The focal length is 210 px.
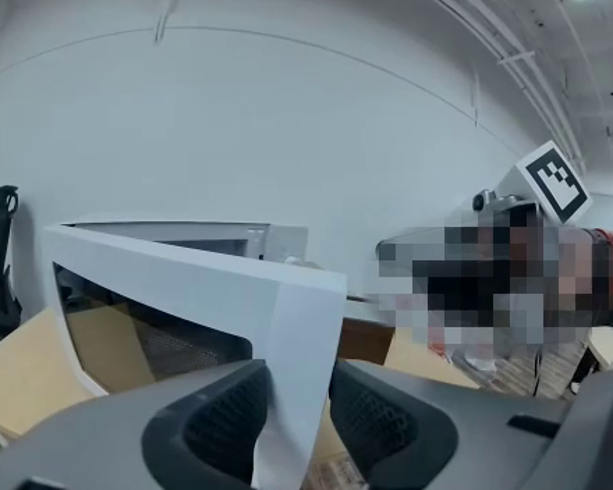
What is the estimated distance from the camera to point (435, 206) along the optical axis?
162.2 cm

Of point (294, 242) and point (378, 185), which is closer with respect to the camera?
point (294, 242)

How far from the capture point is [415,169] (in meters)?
1.508

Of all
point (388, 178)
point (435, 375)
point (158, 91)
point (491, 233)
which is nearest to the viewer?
point (491, 233)

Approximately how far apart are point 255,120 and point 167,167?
0.569 m

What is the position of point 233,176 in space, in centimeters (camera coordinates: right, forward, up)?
(-41.3, 113.9, 39.8)

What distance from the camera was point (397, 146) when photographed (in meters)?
1.431

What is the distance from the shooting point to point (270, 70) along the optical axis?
3.581ft

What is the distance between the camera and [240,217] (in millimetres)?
1186

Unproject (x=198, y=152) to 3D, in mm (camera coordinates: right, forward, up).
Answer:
(-599, 1057, 529)

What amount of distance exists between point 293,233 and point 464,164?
209.8cm

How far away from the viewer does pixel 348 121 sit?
1.294 metres

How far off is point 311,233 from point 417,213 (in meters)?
0.894

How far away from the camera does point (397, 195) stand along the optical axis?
1487mm

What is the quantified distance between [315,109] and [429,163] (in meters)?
1.013

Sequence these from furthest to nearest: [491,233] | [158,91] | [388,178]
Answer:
[388,178]
[158,91]
[491,233]

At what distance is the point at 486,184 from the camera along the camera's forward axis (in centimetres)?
183.6

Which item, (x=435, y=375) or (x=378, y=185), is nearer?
(x=435, y=375)

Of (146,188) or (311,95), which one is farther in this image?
(311,95)

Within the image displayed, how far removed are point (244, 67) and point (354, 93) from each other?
0.735 meters

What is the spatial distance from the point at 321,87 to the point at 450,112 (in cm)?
127.9

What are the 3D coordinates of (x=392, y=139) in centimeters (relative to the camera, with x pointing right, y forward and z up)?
(62.5, 140.9, 77.0)

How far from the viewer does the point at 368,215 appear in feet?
4.710
